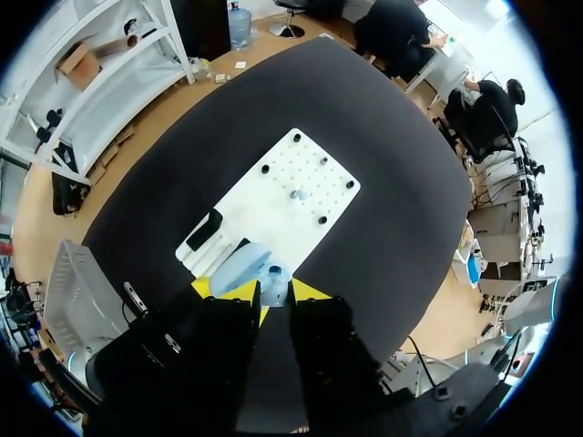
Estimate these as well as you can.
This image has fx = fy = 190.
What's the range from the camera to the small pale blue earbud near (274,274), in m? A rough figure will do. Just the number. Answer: 0.11
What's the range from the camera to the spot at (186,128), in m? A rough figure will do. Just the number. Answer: 0.31
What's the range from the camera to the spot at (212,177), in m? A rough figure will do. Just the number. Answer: 0.30
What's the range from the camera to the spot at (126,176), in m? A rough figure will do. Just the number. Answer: 0.28
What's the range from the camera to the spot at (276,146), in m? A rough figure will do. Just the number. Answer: 0.31
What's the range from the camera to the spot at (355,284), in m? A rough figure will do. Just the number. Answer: 0.30
